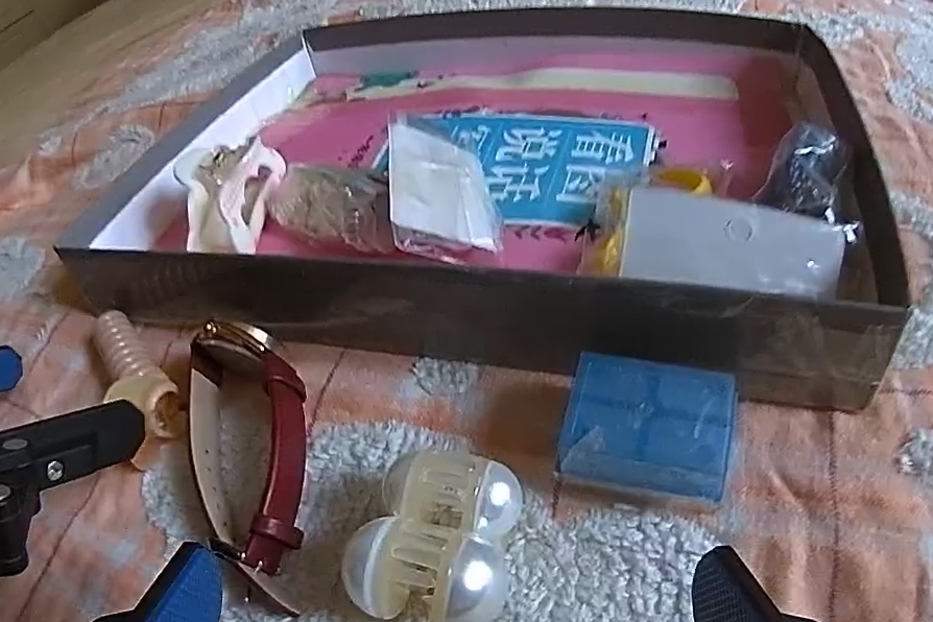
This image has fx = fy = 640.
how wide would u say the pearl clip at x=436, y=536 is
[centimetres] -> 3 centimetres
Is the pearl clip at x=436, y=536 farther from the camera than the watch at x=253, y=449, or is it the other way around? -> the watch
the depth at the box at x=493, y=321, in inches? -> 7 inches
